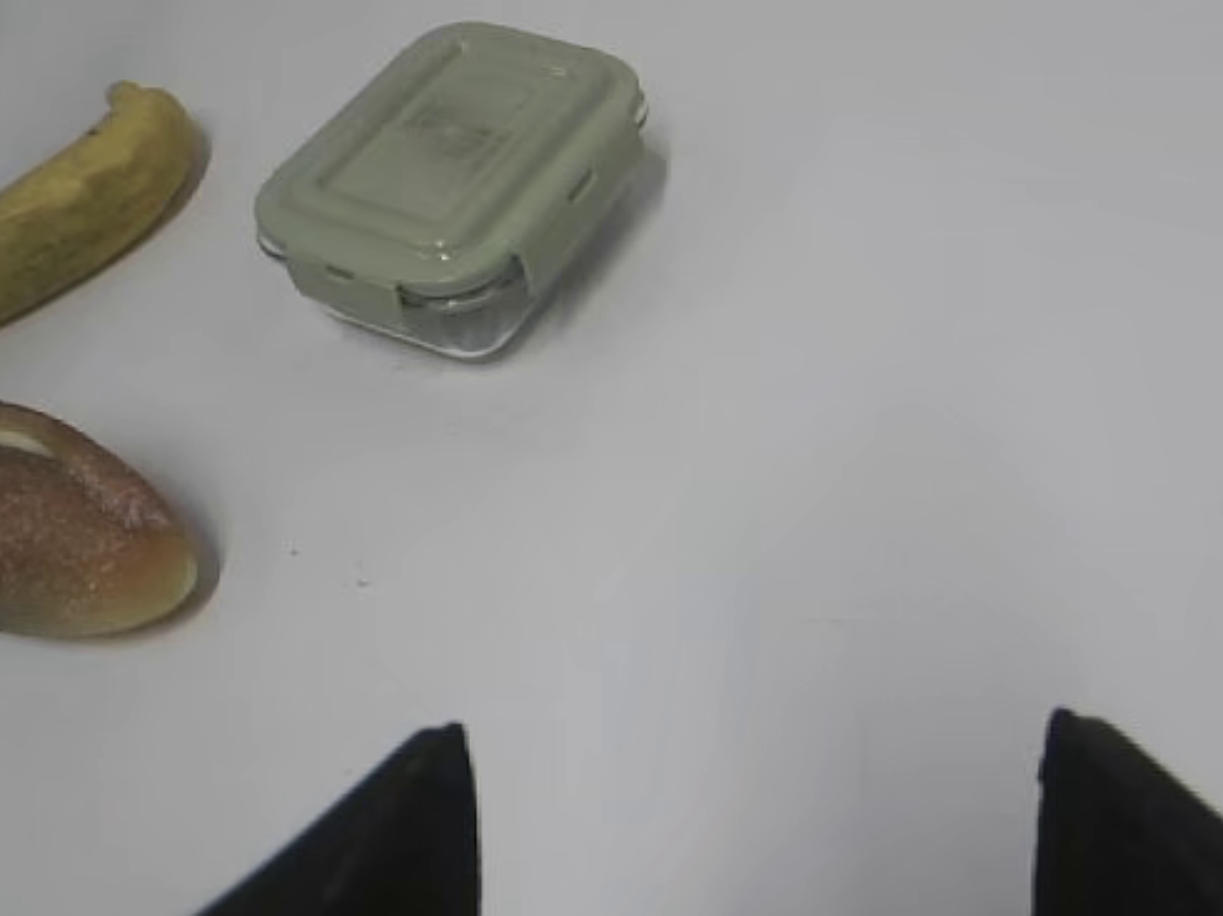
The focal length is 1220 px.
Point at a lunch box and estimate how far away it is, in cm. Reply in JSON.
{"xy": [450, 183], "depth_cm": 43.4}
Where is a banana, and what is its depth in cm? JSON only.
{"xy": [76, 203], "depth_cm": 47.5}
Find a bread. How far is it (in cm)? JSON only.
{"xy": [63, 525], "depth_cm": 36.0}
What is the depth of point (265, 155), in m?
0.538
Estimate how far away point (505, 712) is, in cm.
37.8
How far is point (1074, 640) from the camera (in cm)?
38.4
